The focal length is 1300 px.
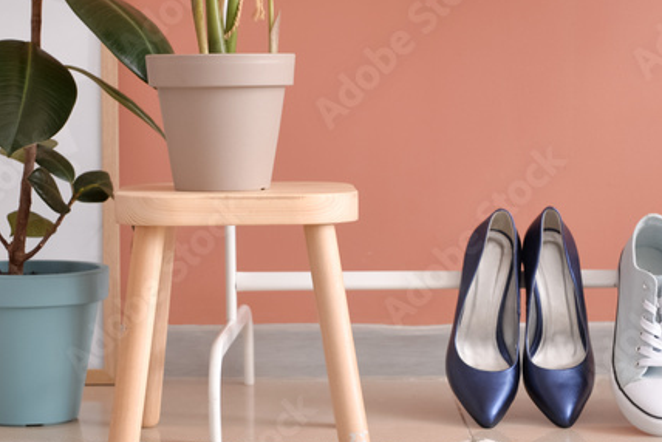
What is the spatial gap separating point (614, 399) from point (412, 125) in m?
0.58

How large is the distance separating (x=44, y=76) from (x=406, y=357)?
85 cm

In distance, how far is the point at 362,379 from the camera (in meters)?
2.26

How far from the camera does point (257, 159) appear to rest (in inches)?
66.5

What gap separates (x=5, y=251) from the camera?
2.30m

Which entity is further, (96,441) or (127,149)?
(127,149)

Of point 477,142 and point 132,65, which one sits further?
point 477,142

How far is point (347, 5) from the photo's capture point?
2.25m

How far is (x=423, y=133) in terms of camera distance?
2276 mm

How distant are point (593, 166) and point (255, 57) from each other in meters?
0.84

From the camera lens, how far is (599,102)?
2.28 m

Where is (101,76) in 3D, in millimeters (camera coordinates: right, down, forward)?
(-394, -248, 2244)

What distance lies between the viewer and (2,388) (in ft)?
6.23

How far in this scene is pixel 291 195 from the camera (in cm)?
163

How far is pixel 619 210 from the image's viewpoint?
2286 mm

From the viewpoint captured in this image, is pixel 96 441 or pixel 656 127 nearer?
pixel 96 441

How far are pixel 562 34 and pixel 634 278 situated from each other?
520 mm

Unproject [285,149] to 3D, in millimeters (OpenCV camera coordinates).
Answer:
(-79, -124, 2271)

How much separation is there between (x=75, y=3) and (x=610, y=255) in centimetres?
104

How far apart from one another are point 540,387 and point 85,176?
741 millimetres

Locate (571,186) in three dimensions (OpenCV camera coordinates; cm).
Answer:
(42, -6, 228)
